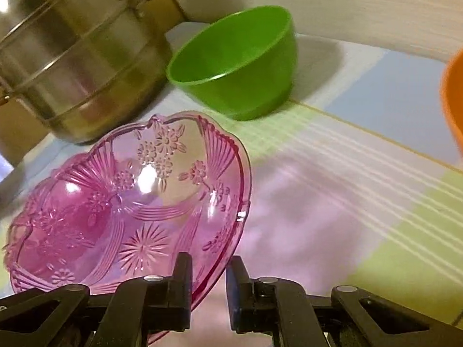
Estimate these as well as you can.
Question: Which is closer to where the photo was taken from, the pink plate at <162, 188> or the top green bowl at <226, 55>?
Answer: The pink plate.

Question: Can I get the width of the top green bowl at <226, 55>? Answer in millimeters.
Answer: Approx. 122 millimeters.

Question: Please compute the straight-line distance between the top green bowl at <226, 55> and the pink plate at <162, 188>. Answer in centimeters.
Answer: Approx. 28.0 centimeters.

